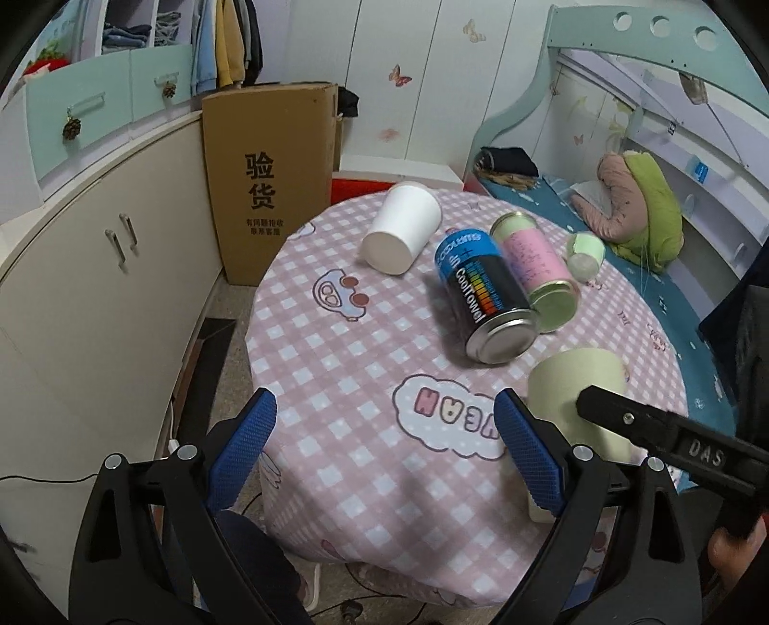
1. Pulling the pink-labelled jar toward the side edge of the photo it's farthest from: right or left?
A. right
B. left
B.
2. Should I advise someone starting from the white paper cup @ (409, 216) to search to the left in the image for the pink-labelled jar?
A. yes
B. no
B.
